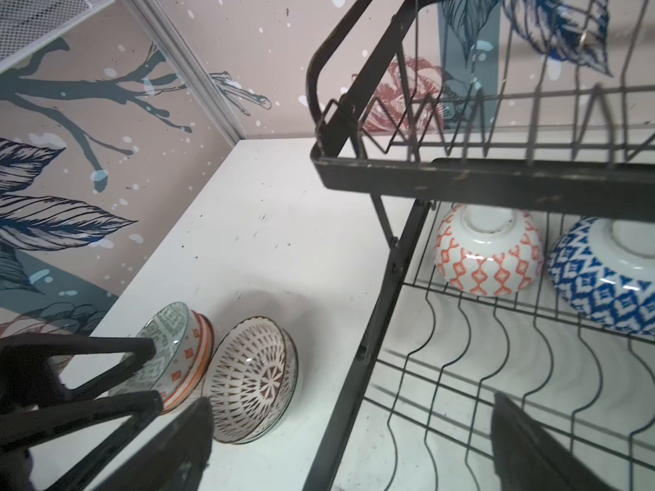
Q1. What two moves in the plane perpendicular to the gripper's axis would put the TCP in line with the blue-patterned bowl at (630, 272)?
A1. Shift 8.7 inches to the right and 1.2 inches down.

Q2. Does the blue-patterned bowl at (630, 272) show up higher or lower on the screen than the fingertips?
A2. In the image, the blue-patterned bowl at (630, 272) appears higher than the fingertips.

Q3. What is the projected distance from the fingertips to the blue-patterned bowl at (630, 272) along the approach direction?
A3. Around 5.3 inches forward.

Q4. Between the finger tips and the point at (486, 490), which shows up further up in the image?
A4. The finger tips are further up in the image.

